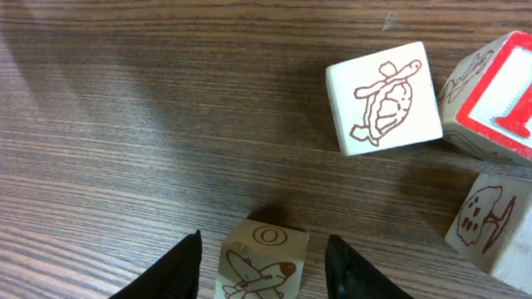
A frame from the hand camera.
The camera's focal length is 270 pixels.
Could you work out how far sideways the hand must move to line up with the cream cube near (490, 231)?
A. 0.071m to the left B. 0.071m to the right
B
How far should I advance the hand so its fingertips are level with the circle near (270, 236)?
0.012m
